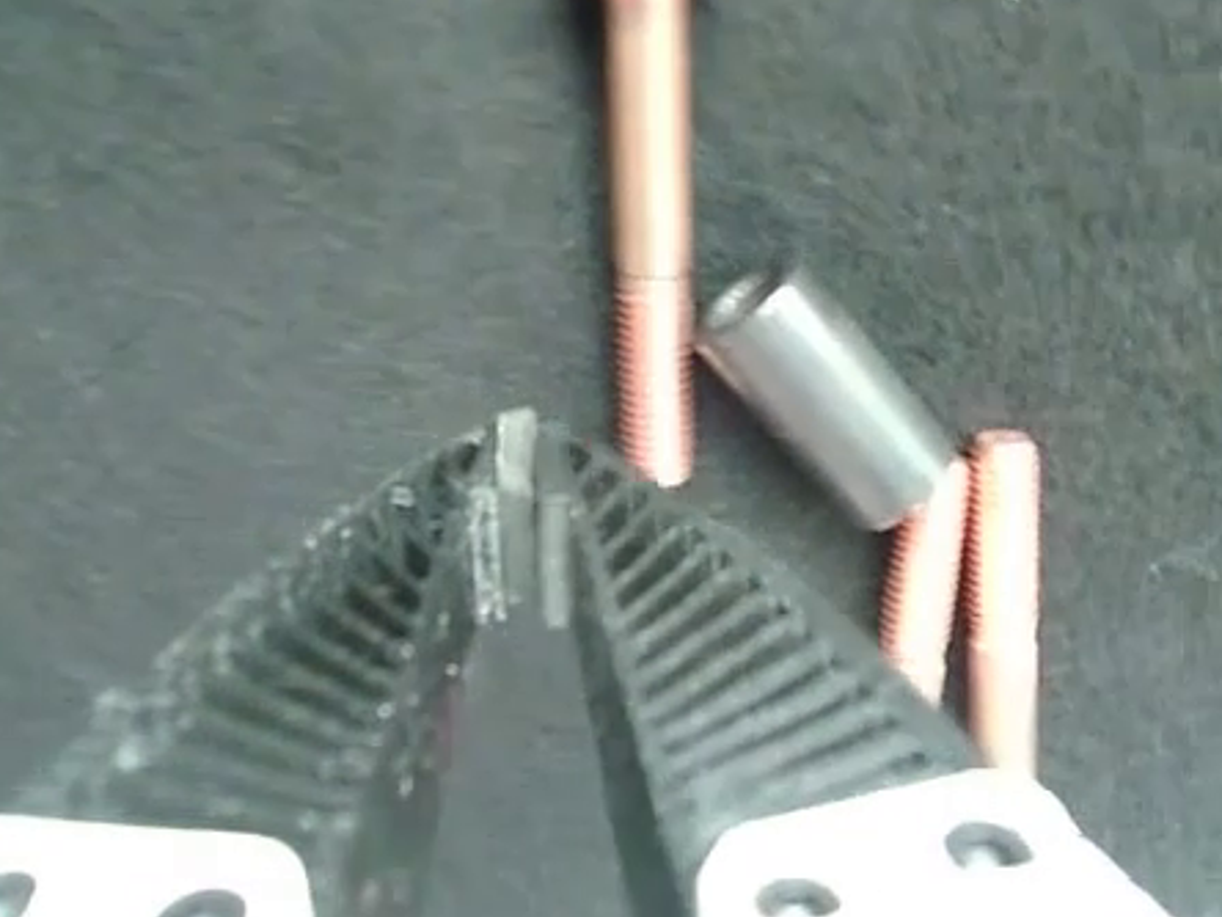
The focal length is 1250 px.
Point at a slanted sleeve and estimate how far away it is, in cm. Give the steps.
Location: (827, 395)
Edges: (729, 286), (929, 499)
Apparent size = √((929 - 729)² + (499 - 286)²) = 292 px
Actual size ≈ 3.6 cm
Distance from the camera = focal length · actual size / apparent size = 1250 · 3.6 / 292 = 15.4 cm
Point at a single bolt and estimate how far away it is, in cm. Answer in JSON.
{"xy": [645, 169], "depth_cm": 14.8}
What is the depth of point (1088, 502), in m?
0.169
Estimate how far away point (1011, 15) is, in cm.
15.5
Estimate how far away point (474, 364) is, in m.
0.161
